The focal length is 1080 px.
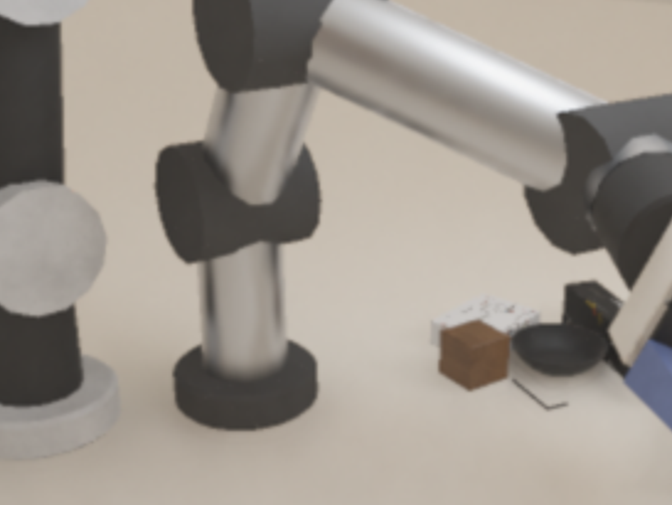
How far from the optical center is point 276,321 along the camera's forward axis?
3.082 ft

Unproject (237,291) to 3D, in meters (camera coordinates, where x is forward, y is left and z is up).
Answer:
(0.913, 0.081, -0.033)

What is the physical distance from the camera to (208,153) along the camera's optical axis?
861 mm

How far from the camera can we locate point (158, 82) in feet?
7.126

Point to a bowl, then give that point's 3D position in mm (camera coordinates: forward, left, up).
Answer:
[560,348], at (1062, -223, -95)

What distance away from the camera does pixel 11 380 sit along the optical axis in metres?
0.901

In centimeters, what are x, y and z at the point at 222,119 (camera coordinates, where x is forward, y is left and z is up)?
(82.6, 8.4, 9.9)

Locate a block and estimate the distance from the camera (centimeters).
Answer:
(473, 355), 98.0 centimeters

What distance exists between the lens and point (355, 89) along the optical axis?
0.750 metres

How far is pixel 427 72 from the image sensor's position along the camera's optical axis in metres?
0.727

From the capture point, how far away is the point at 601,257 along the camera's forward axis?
1.306 meters

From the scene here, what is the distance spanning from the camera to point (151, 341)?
3.616ft
